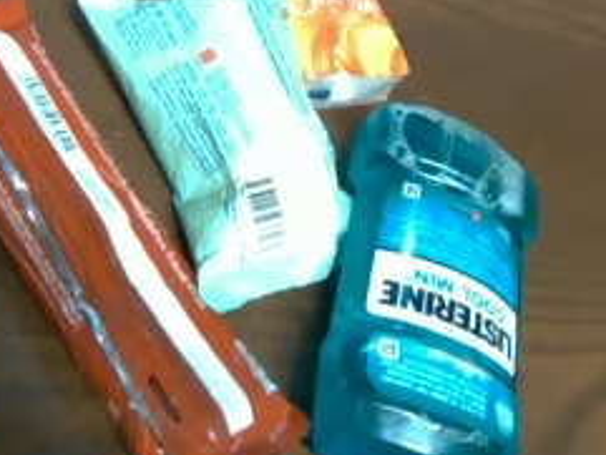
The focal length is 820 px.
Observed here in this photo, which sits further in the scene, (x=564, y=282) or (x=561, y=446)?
(x=564, y=282)

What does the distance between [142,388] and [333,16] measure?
155mm

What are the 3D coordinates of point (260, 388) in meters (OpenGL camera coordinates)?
(-0.012, -0.047, -0.249)

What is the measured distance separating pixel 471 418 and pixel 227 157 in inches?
4.25

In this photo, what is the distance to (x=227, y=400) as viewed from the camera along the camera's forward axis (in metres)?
0.243

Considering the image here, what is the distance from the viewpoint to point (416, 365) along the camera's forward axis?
9.44 inches

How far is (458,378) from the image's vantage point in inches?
9.55

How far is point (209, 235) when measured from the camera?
259 millimetres

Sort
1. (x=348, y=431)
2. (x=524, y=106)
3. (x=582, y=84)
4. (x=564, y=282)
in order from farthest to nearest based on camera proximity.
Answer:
(x=582, y=84) → (x=524, y=106) → (x=564, y=282) → (x=348, y=431)

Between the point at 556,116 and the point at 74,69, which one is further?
the point at 556,116

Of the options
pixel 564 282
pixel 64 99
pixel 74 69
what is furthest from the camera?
pixel 564 282

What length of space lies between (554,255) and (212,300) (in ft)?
0.526

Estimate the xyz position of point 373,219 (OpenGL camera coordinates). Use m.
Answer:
(0.024, 0.003, -0.272)

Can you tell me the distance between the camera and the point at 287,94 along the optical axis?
275 mm

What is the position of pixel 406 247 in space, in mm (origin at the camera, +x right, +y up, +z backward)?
(33, -6, -263)

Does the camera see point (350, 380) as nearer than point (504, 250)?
Yes

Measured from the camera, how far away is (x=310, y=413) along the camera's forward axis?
0.264m

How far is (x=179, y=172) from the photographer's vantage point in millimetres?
268

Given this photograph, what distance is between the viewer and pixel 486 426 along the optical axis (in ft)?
0.790

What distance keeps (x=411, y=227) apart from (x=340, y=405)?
0.207ft

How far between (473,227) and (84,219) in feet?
0.415

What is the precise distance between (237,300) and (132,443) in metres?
0.056

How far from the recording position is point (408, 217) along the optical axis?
10.66 inches
